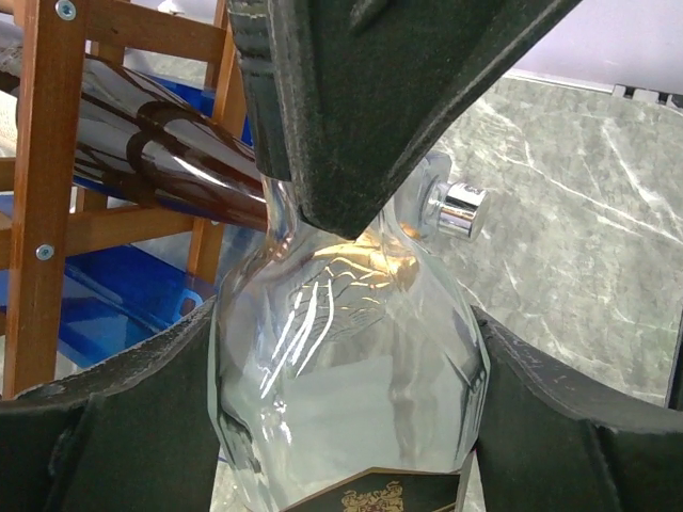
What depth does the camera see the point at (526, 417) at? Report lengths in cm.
Approximately 8.8 centimetres.
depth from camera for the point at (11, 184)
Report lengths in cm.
Approximately 30.2 centimetres.
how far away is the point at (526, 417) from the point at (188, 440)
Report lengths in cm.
Approximately 7.3 centimetres.
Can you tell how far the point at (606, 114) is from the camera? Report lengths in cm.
Approximately 39.3 centimetres.
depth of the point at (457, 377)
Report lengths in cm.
Approximately 10.7 centimetres.
